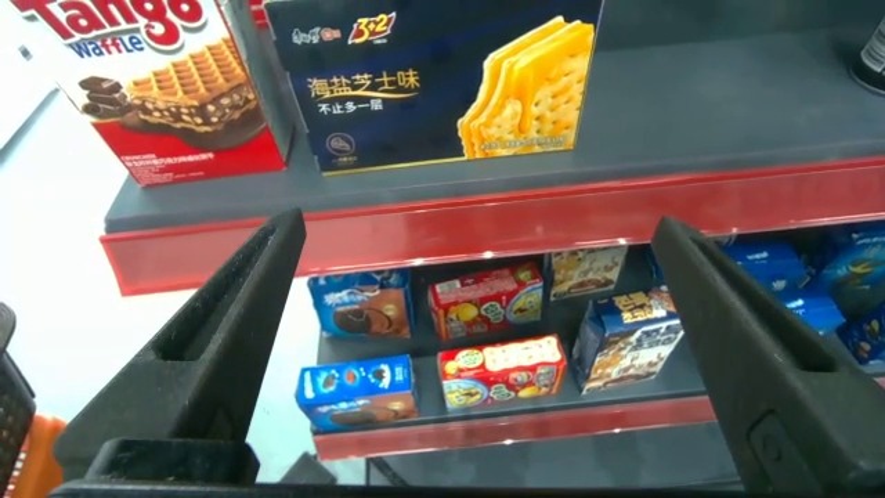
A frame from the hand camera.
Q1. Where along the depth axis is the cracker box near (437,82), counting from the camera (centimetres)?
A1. The cracker box near (437,82) sits about 22.9 cm away.

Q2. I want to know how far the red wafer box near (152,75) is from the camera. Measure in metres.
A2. About 0.225 m.

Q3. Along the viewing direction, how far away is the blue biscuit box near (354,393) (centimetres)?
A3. Maybe 49.6 cm.

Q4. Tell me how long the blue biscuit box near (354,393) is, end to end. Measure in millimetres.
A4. It measures roughly 128 mm.

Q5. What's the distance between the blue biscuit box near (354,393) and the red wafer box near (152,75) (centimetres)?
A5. I get 36.6 cm.

